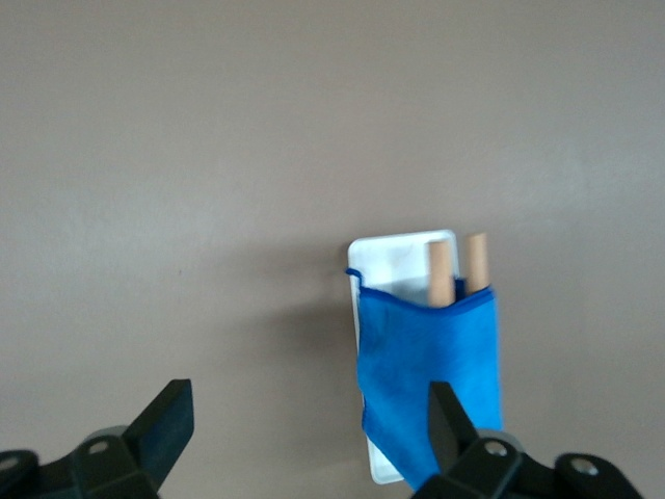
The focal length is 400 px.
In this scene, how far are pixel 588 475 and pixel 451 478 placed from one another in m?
0.033

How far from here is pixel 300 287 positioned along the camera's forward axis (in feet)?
1.259

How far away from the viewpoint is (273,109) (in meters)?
0.379

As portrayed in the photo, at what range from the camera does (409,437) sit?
0.309 metres

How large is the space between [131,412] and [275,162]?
263 millimetres

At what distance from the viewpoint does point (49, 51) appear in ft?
1.148

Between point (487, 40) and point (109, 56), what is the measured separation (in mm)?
366

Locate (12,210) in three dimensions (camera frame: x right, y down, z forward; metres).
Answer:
(-0.280, -0.038, 0.346)

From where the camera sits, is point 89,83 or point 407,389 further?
point 89,83

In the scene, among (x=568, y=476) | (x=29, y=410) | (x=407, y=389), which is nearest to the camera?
(x=568, y=476)

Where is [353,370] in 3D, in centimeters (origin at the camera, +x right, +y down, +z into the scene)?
(1.8, 11.3, 39.2)

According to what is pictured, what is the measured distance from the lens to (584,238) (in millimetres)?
429

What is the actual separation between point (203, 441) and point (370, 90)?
36.9 cm

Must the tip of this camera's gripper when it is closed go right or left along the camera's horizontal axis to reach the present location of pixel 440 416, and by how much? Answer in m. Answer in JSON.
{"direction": "right", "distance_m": 0.045}

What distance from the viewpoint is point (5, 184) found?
0.345 meters

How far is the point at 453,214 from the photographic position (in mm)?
406

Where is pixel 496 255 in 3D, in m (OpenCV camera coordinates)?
(0.165, 0.001, 0.413)

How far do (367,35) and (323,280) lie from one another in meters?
0.243

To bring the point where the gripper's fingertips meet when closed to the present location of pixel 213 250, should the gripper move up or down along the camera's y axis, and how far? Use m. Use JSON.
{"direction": "up", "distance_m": 0.066}

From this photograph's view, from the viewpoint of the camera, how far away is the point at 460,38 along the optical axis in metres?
0.407

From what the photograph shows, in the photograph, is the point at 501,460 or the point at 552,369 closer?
the point at 501,460

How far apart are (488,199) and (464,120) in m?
0.084

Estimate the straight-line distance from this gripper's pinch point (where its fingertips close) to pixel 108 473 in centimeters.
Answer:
8.2

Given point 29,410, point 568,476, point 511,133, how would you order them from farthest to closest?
point 511,133 > point 29,410 > point 568,476

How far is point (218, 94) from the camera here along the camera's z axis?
14.62 inches

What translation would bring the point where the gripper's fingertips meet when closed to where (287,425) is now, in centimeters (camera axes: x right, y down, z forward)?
(-3.6, 10.1, 21.8)

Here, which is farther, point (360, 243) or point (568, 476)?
point (360, 243)
